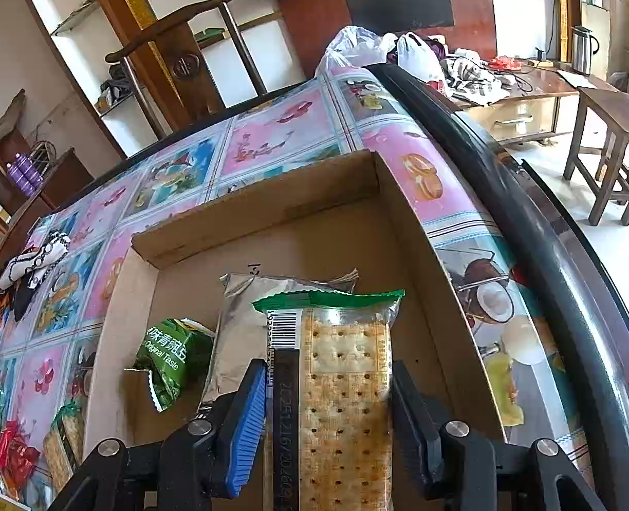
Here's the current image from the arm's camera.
[request] distance camera the shallow cardboard box at x=412, y=219
[m]
[reply] about 0.16 metres
[request] From the camera's point of view, is the silver foil packet at x=253, y=326 or point x=475, y=365 farther away?
[reply] the silver foil packet at x=253, y=326
[request] Distance from camera to point x=274, y=414: does it exceed 0.07 metres? Yes or no?
[reply] yes
[request] How far is the shallow cardboard box at x=412, y=219 located from the silver foil packet at x=253, y=326 (m)?
[reply] about 0.10 metres
[request] I need to know if the green pea packet at x=170, y=360 is closer than 0.37 metres to the camera. Yes or no?
[reply] yes
[request] Camera distance of point x=288, y=160 (m)?
[reply] about 0.30 metres
